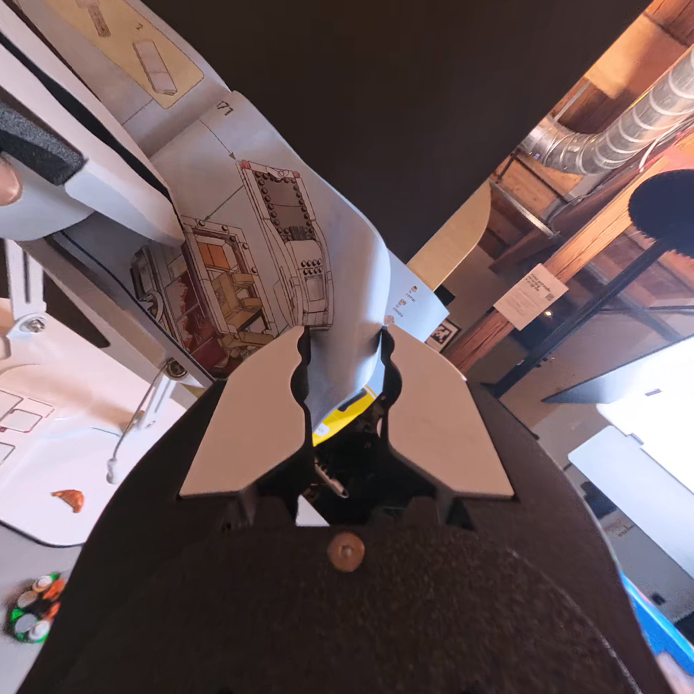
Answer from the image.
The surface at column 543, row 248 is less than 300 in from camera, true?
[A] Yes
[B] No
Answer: [A]
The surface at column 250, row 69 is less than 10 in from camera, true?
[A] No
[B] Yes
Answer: [B]
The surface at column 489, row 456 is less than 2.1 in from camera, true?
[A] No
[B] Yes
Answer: [A]
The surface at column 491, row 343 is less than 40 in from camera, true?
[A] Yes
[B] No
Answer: [B]
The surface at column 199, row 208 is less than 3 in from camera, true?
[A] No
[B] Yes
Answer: [A]
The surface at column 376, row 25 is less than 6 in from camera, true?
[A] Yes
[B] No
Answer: [B]
